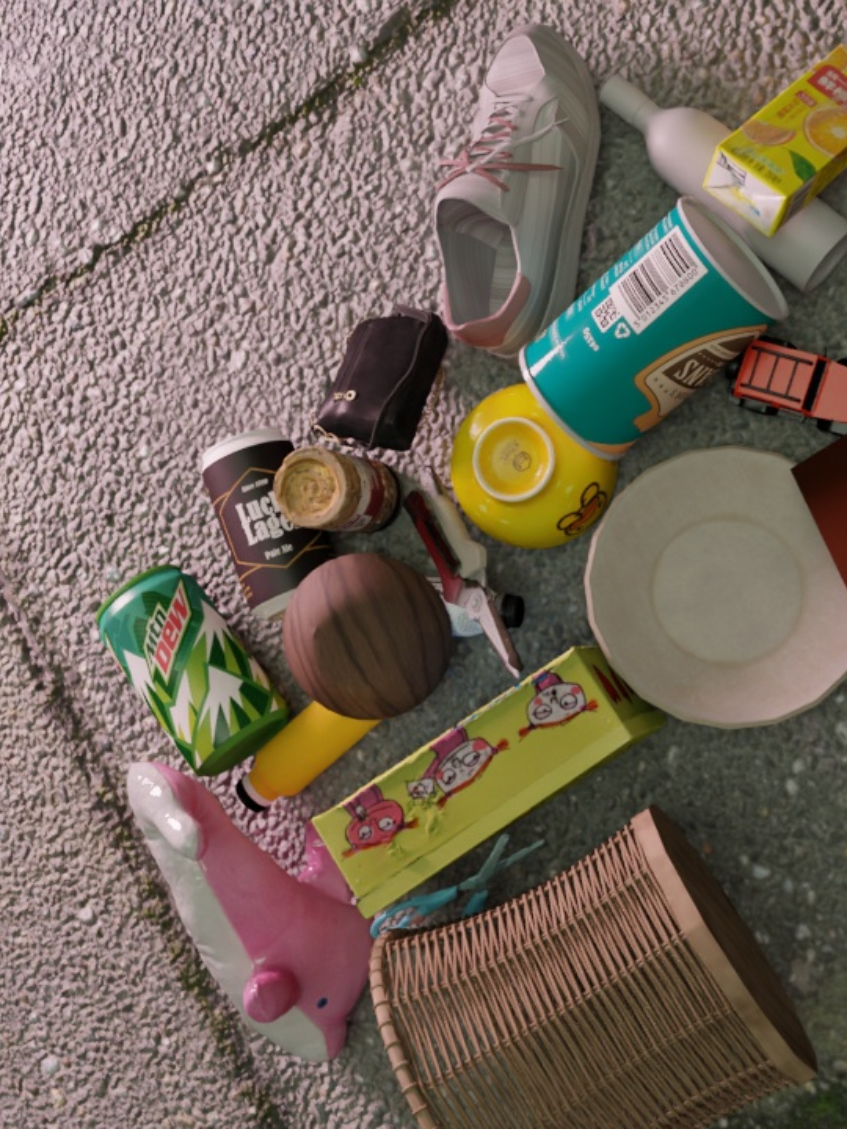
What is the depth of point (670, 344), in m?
0.882
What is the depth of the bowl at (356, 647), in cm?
98.8
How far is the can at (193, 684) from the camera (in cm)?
105.8
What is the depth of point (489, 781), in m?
0.927
